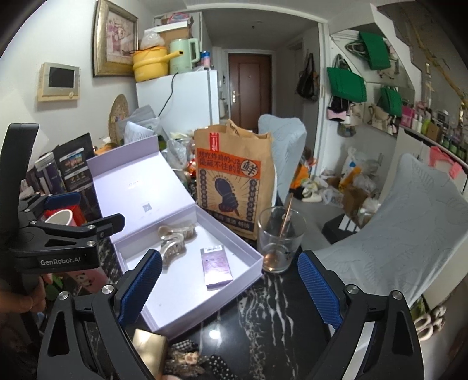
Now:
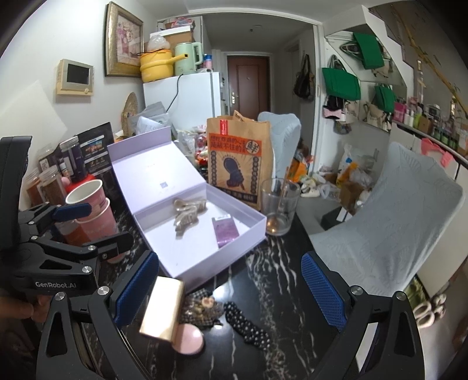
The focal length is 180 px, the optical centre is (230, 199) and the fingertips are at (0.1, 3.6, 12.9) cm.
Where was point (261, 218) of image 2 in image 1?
[258, 257]
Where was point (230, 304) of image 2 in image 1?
[216, 359]
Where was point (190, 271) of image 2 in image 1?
[175, 322]
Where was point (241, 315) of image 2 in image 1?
[227, 373]
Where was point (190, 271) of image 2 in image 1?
[174, 322]
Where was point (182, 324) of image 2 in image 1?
[166, 375]
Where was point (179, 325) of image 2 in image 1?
[162, 375]
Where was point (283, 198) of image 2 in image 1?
[284, 230]
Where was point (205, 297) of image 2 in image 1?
[189, 352]
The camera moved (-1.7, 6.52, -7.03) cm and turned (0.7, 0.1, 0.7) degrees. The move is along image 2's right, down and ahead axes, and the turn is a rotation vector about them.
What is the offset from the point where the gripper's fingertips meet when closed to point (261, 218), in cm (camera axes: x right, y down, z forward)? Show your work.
In image 1: (258, 257)
Lens distortion: small
With the camera's turn undone = (258, 257) rotated by (-0.7, -0.1, -0.7) degrees = (259, 259)
Disparity in y = 259 - 218 = 41 px
Pixels from centre = 259 - 199 = 60 px
Depth = (focal length · move down - pixels from centre · move ahead) / disparity = (180 · 6.52 - 60 · (-7.03)) / 41 = (1173.6 - (-421.8)) / 41 = 1595.4 / 41 = 38.9 cm
Right of the camera = (x - centre x) · depth / focal length = (261 - 230) · 38.9 / 180 = 6.7 cm
Down from the camera = (y - centre y) · depth / focal length = (218 - 199) · 38.9 / 180 = 4.1 cm
From the fingertips = (right, down, depth) - fingertips = (6.7, 4.1, 38.9) - (0.1, 3.6, 12.9) = (6.6, 0.5, 26.0) cm
Between the fingers? no
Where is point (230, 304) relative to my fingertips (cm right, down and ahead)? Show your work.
In image 1: (216, 359)
Lens distortion: too large to triangulate
Estimated depth ≈ 24.7 cm
Right of the camera ≈ -0.1 cm
Down from the camera ≈ 16.3 cm
From the fingertips = (right, down, depth) - fingertips = (-0.1, 16.3, 24.7) - (0.1, 3.6, 12.9) = (-0.2, 12.7, 11.8) cm
Between the fingers? no
